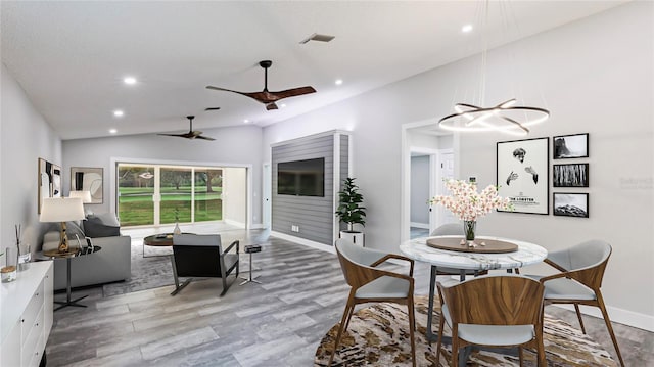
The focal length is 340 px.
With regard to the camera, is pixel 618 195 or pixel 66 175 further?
pixel 66 175

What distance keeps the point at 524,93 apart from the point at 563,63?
486 mm

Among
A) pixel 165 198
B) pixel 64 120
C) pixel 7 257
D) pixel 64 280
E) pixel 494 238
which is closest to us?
pixel 7 257

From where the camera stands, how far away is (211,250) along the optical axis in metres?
4.10

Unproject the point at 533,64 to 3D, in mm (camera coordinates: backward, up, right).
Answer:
(-4129, 1425, 2487)

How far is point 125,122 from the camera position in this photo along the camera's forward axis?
21.8 feet

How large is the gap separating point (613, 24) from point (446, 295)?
11.5 ft

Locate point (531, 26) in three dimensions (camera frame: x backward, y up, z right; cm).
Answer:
(-385, 176, 229)

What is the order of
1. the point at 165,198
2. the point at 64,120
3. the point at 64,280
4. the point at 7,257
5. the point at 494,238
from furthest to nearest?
the point at 165,198 → the point at 64,120 → the point at 64,280 → the point at 494,238 → the point at 7,257

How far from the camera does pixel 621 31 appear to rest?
345 cm

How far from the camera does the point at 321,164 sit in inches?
285

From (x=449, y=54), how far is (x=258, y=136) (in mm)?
7066

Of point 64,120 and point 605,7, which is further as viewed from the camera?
point 64,120

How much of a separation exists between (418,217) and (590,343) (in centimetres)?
756

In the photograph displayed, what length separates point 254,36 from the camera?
3242 millimetres

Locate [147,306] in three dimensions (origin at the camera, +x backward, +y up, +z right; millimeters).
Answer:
(-3820, -1364, -1994)

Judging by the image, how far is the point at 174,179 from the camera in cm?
1108

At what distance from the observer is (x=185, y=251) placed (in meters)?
4.13

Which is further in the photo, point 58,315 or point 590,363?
point 58,315

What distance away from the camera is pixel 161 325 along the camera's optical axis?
330cm

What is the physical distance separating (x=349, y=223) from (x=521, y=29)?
3906 millimetres

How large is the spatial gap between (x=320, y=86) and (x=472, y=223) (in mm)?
3685

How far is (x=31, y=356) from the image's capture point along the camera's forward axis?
6.75 feet
